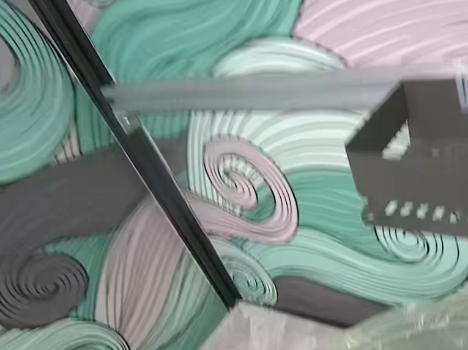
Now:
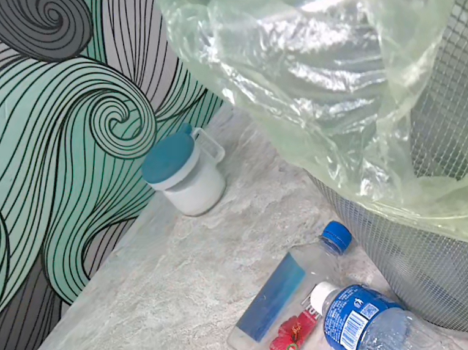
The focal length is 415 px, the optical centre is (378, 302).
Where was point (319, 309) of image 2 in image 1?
out of view
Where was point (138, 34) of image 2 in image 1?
[132, 286]
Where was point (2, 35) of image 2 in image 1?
out of view
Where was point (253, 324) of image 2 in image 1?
out of view
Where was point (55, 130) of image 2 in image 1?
out of view
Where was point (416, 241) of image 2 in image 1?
out of view
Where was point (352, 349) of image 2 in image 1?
out of view
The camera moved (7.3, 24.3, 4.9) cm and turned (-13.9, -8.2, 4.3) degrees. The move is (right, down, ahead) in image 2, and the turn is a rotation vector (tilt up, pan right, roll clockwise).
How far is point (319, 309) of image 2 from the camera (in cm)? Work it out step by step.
In image 1: out of view, so can't triangulate
Depth by eye ≈ 39.2 cm
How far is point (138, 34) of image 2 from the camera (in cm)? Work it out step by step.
In image 1: (132, 286)
Lens distortion: small, but non-square pixels can throw off triangulation
Depth by eye ≈ 67.8 cm
